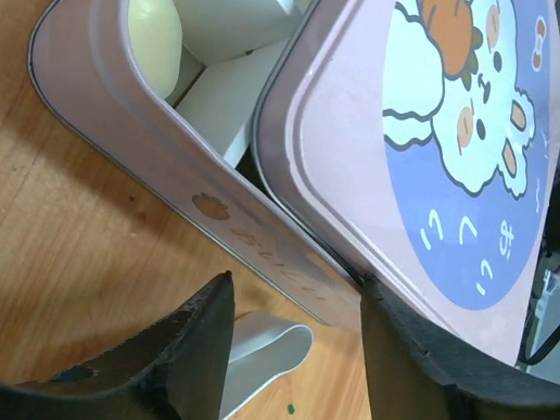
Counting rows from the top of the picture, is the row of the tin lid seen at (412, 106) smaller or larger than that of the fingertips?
smaller
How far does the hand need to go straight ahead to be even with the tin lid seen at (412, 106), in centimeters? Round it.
5 cm
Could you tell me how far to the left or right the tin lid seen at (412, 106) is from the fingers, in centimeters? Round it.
4 cm right
